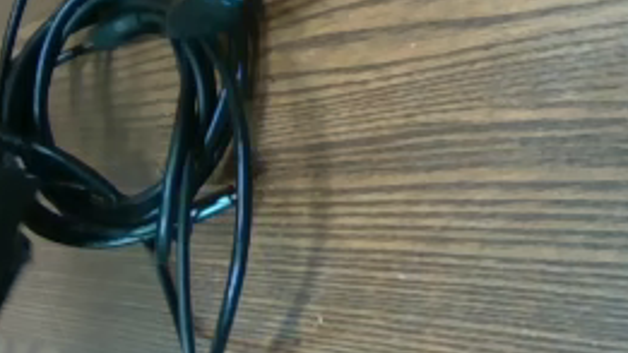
Question: The spot at <482, 267>: more than 38 centimeters from the lens or not?
Answer: No.

Question: Which is closer: the spot at <540, 198>, the spot at <246, 138>?
Answer: The spot at <540, 198>.

Question: Please give distance of the spot at <246, 138> from the spot at <484, 99>. A rough figure will do.
Answer: About 9 centimeters.

Question: Any idea how far the spot at <578, 258> is from the spot at <482, 267>? A rough figure will do.
Answer: About 3 centimeters.

Question: what is distance of the spot at <619, 303> to the camera
A rough figure will do.
Answer: About 20 centimeters.

Question: Distance of the spot at <453, 183> from the lens? A rough figure will do.
Answer: About 23 centimeters.

